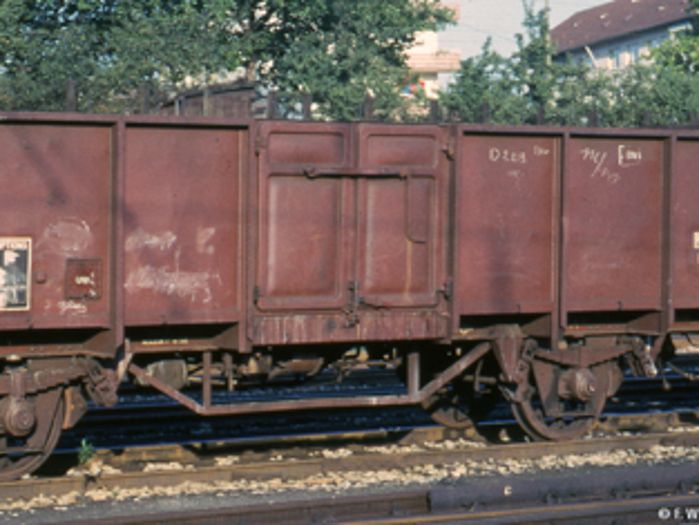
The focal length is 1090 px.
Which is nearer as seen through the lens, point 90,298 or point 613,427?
point 90,298

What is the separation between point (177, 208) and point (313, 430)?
3.38 m

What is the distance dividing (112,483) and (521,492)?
3.26m

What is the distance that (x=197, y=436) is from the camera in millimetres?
10868

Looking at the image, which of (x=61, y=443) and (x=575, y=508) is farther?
(x=61, y=443)

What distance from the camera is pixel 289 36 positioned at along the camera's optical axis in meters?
33.4

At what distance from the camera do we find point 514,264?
10.4 meters

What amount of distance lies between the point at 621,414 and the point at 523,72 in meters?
21.6

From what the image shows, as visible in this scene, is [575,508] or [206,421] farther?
[206,421]

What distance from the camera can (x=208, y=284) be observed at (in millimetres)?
9167

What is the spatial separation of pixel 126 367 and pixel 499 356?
365 cm

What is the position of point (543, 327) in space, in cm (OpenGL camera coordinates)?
(186, -62, -1076)

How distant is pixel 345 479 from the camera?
9409 millimetres

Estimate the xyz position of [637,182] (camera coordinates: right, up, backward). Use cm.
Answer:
(279, 79, -1100)

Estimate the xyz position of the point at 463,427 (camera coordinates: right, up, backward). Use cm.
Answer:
(119, -175, -1172)

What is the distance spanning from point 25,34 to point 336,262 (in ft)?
69.9

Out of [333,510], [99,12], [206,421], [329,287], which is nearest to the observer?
[333,510]

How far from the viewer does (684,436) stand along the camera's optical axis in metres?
11.2

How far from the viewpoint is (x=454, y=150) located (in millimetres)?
9979

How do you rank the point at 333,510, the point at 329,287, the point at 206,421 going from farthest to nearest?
1. the point at 206,421
2. the point at 329,287
3. the point at 333,510

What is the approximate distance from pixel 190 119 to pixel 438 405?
455 centimetres

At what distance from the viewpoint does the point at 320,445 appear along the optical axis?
1065cm

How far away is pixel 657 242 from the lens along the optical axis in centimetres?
1111
